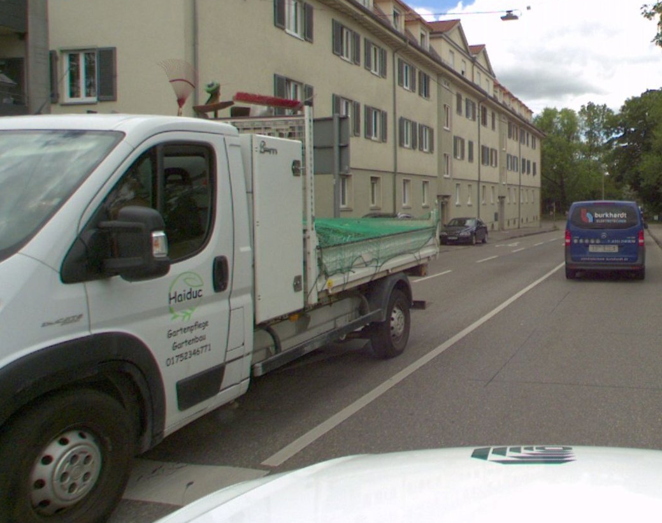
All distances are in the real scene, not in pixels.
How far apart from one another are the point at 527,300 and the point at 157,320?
25.7 feet

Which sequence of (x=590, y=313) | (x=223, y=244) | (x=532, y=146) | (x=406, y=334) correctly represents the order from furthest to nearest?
(x=532, y=146) > (x=590, y=313) > (x=406, y=334) > (x=223, y=244)

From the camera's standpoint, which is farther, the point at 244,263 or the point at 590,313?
the point at 590,313

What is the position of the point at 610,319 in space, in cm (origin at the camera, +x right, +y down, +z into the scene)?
(392, 86, 818)

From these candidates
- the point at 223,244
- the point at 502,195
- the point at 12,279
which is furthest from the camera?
the point at 502,195

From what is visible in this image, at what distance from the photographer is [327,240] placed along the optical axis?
5.45 m

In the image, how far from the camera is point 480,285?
1304cm

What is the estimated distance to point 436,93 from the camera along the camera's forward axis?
114ft

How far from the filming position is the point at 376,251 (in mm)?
6300

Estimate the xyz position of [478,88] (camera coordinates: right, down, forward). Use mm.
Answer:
(9803, -11447, 40055)

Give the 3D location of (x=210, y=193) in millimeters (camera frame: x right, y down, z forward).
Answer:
(-723, -447, 4414)

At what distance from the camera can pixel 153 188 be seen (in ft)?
13.8

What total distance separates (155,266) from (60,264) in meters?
0.41

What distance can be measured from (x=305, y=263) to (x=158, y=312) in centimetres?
167

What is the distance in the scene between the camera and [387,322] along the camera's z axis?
667 centimetres

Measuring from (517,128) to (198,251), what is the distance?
5742 centimetres

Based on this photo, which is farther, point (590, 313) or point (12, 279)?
point (590, 313)

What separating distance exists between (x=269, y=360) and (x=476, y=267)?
13572 millimetres

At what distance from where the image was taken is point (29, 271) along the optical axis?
127 inches

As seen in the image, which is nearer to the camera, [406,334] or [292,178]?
[292,178]

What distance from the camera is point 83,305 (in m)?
3.41

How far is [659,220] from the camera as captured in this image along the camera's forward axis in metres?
66.8

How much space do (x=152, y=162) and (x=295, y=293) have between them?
155 cm
